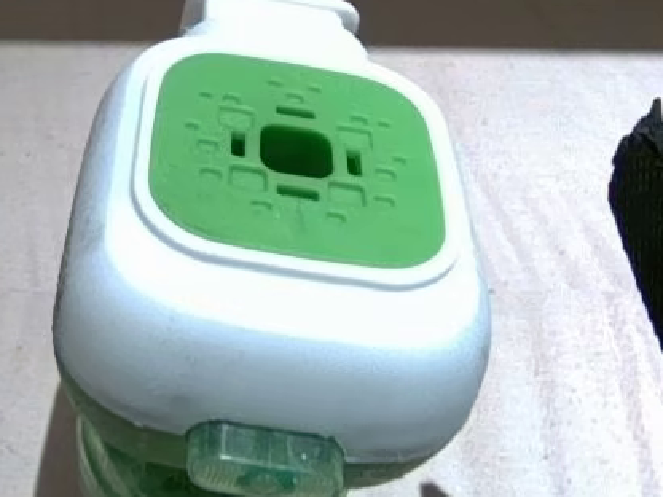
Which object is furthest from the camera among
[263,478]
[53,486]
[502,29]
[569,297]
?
[502,29]

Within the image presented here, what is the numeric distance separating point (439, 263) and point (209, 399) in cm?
2.9

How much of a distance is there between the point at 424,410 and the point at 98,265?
0.038m

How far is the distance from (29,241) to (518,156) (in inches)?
4.57

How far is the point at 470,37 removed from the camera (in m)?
0.282

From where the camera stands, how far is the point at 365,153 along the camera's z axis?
0.126 m

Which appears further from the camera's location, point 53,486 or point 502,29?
point 502,29

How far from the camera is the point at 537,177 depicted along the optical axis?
9.84 inches

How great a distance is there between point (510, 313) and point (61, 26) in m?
0.130

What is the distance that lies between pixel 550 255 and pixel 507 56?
0.068 m

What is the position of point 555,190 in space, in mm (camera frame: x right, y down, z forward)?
(50, -14, 248)

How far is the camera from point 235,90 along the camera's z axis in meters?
0.127

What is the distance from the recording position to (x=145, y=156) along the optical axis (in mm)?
117

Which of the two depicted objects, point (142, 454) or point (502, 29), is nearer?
point (142, 454)

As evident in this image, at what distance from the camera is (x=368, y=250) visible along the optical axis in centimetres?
11.6

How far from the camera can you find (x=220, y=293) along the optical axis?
0.109m

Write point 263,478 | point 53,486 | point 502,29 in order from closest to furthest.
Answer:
point 263,478 → point 53,486 → point 502,29

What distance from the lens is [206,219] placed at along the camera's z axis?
0.370 feet

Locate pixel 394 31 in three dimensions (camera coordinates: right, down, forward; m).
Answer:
(0.016, -0.058, 0.279)

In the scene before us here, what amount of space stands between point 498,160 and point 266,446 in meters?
0.153

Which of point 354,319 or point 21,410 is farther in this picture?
point 21,410

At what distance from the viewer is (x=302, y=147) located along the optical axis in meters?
0.127

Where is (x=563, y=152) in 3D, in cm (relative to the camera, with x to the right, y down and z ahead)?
(5.3, -2.3, 25.7)
